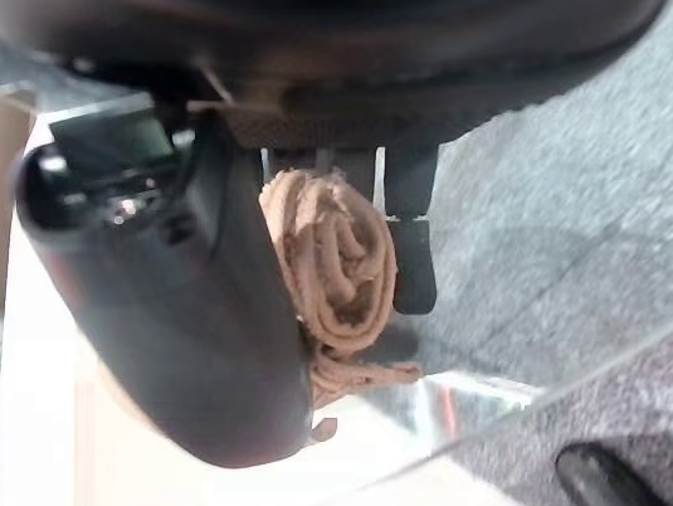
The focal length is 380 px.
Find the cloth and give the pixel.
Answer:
(335, 259)

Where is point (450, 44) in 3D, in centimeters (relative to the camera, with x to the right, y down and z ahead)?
(1.5, -2.8, 5.3)

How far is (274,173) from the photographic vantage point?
0.114 m

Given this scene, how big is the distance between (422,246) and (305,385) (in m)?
0.059

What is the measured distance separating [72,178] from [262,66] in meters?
0.034

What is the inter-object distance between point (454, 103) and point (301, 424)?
0.083 meters

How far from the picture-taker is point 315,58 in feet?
0.175

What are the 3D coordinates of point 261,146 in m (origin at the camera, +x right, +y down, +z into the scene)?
(-0.016, -0.022, 0.076)

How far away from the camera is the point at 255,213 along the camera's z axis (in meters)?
0.075

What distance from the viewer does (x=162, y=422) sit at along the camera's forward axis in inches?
3.21

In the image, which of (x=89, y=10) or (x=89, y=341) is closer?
(x=89, y=10)

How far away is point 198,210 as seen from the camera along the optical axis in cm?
6.2

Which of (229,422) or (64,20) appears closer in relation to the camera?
(64,20)

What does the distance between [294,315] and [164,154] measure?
49 millimetres

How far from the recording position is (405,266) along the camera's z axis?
0.124 m

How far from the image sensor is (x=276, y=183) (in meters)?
0.102

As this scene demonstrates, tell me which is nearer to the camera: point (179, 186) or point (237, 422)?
point (179, 186)

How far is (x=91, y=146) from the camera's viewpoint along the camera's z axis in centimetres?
5.5
